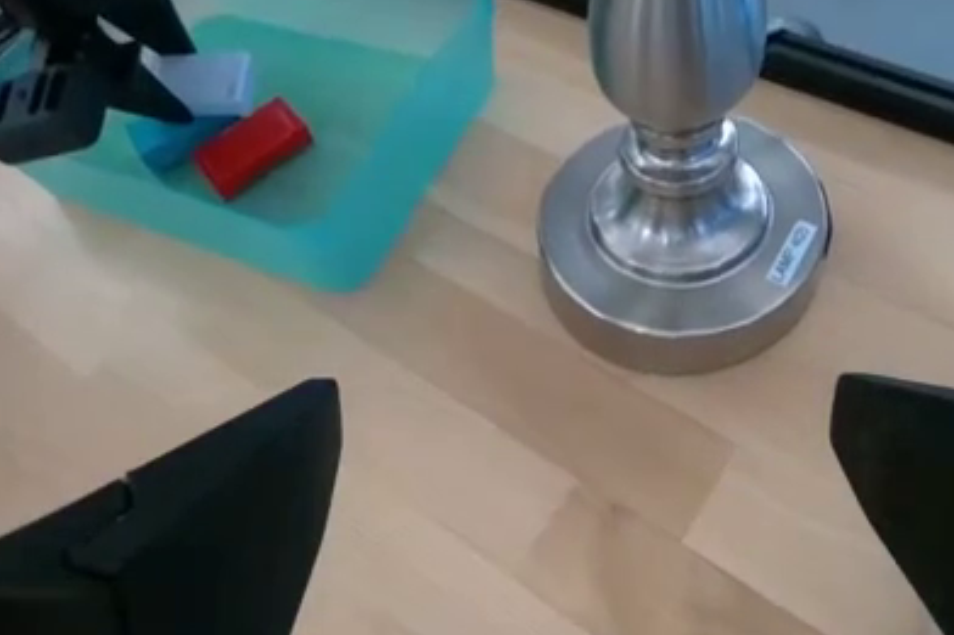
Answer left or right: which side of the red plug block @ (264,139) is the hand on in the photo?
Options: left | right
Answer: right
Would a 20 cm forward shift leave the gripper's fingertips beyond the red plug block @ (264,139)?
Options: No | Yes
Answer: No
